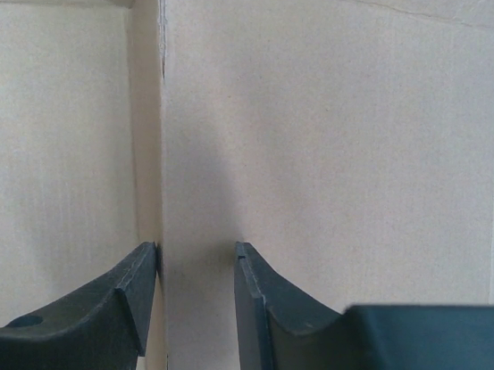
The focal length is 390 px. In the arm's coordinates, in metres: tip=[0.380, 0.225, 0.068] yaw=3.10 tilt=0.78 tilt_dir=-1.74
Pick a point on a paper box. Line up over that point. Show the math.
Paper box: at (335, 146)
Spot straight below the gripper: (192, 250)
Error right in the image ≈ 0.060 m
Error up in the image ≈ 0.040 m
Image right, in the arm's axes = (cos(yaw), sin(yaw)) = (cos(3.10), sin(3.10)) = (-0.999, 0.042)
Image up, in the arm's axes = (-sin(yaw), cos(yaw)) = (-0.042, -0.999)
Move = error right × image right + error up × image up = 0.060 × (-0.999, 0.042) + 0.040 × (-0.042, -0.999) = (-0.062, -0.037) m
New position = tip + move = (0.380, 0.225) + (-0.062, -0.037) = (0.318, 0.188) m
Length of the move = √((-0.062)² + (-0.037)²) = 0.072 m
Lined up before moving (within 0.02 m)? 0.072 ≥ 0.02, so no
